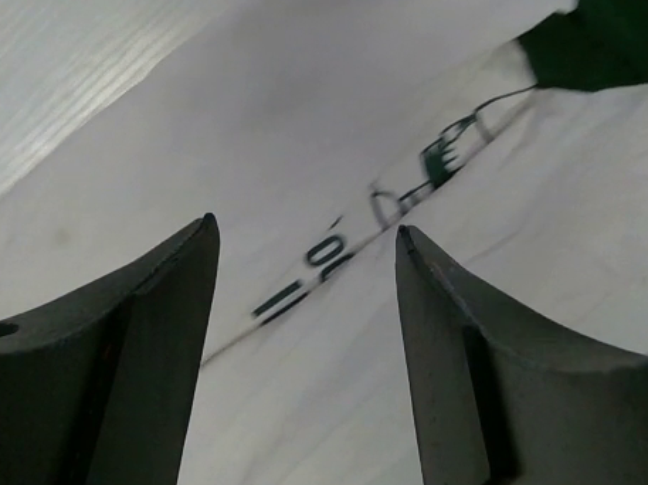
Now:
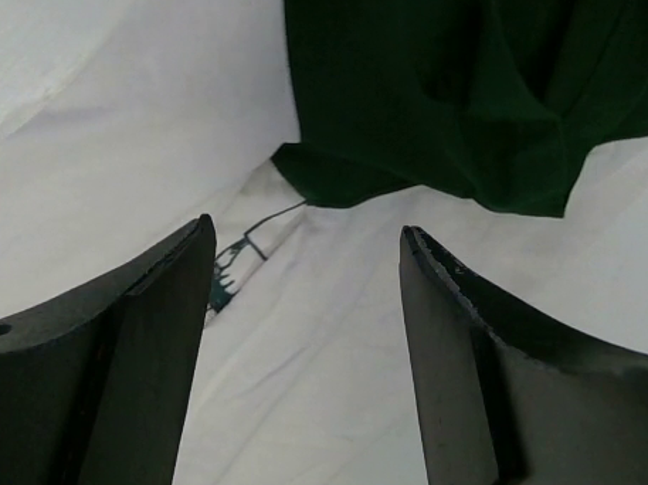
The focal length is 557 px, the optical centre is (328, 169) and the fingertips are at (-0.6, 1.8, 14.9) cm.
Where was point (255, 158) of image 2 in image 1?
[512, 30]
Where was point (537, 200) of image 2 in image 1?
out of view
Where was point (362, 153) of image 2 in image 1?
[619, 36]
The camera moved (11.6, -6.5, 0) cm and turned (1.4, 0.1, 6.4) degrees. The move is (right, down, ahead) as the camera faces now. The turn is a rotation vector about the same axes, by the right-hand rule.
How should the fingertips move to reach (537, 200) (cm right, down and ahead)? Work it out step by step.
In image 1: out of view, so can't triangulate
Depth by eye ≈ 28.3 cm
Right of the camera = (x − centre x) × depth / focal length = (537 − 328) × 28.3 / 557 = 10.6 cm
Down from the camera = (y − centre y) × depth / focal length = (200 − 169) × 28.3 / 557 = 1.6 cm
From the fingertips = (right, down, depth) − fingertips = (10.6, 1.6, 28.3) − (-0.6, 1.8, 14.9) = (11.2, -0.2, 13.4) cm
Between the fingers? no
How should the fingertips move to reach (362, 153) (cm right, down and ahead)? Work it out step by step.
In image 1: (619, 36)
Lens distortion: small
With the camera's turn undone = (619, 36) rotated by (-1.4, -0.1, -6.4) degrees = (600, 19)
Disparity in x = 600 − 362 = 238 px
Pixels from centre = 600 − 328 = 272 px
Depth = (focal length × move right − pixels from centre × move ahead) / disparity = (557 × 11.6 − 272 × 0) / 238 = (6461.2 − 0) / 238 = 6461.2 / 238 = 27.1 cm
Right of the camera = (x − centre x) × depth / focal length = (362 − 328) × 27.1 / 557 = 1.7 cm
Down from the camera = (y − centre y) × depth / focal length = (153 − 169) × 27.1 / 557 = -0.8 cm
From the fingertips = (right, down, depth) − fingertips = (1.7, -0.8, 27.1) − (-0.6, 1.8, 14.9) = (2.3, -2.6, 12.2) cm
Between the fingers? no
